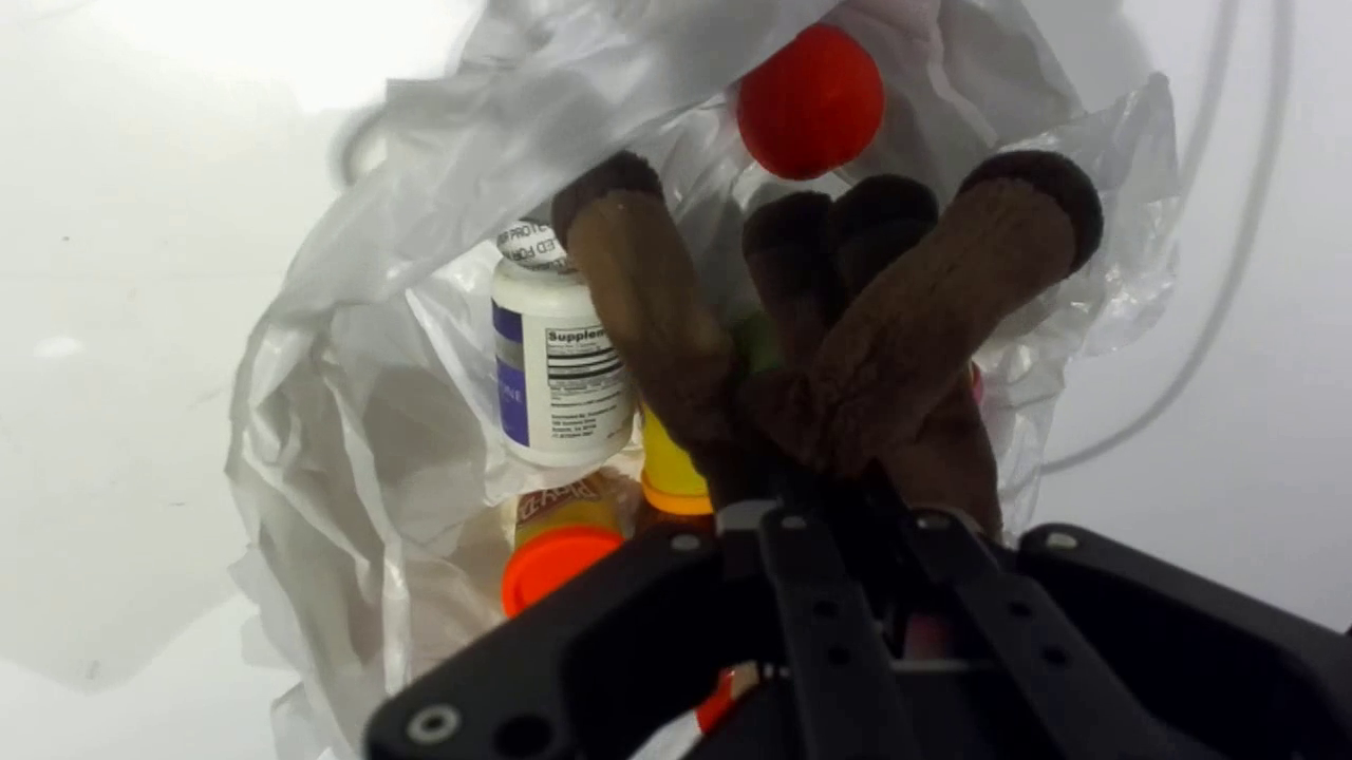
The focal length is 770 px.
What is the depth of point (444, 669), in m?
0.09
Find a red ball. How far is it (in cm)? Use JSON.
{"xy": [812, 101], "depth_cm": 22.3}
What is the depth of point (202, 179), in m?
0.24
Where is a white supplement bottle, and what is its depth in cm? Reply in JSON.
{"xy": [570, 381], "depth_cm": 24.5}
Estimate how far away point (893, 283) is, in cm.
15.1
